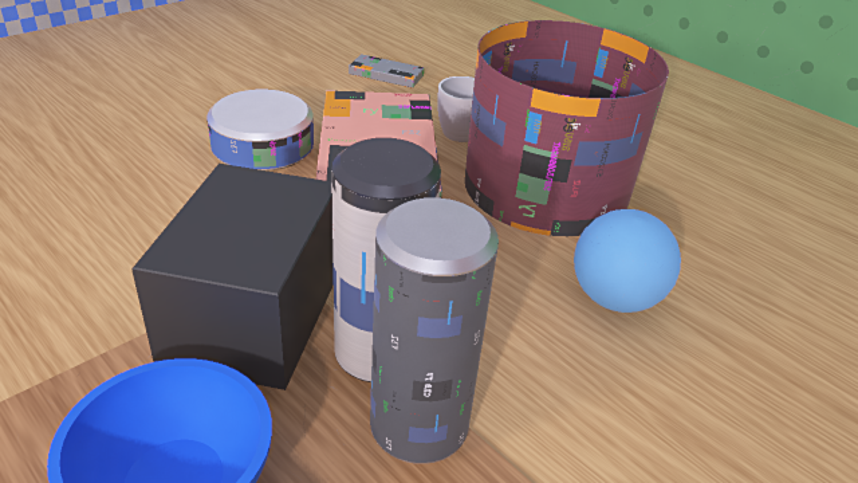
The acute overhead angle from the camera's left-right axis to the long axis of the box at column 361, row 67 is 19°.
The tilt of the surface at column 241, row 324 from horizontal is 90°.
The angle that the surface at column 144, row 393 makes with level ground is 66°.
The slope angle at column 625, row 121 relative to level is 89°.
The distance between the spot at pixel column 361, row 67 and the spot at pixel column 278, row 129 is 19.0 cm.
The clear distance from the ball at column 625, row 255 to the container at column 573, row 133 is 3.7 cm.
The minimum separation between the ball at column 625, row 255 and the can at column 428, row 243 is 11.5 cm.
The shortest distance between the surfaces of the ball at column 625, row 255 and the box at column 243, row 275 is 15.3 cm.
